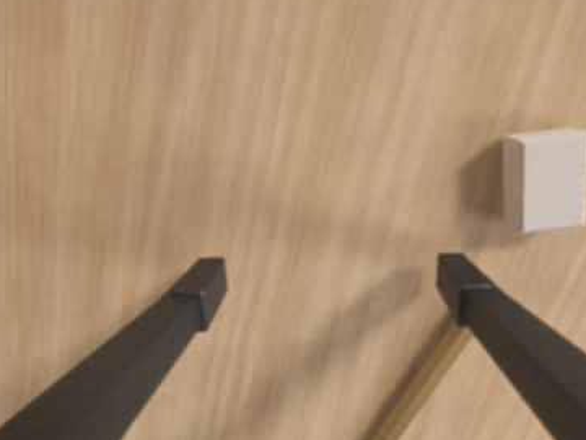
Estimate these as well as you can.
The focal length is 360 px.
The picture puts the block at (x=546, y=180) at a depth of 3.7 inches.
The picture puts pixel (x=422, y=238) at a depth of 4.5 inches.
The picture puts pixel (x=404, y=194) at a depth of 4.3 inches.
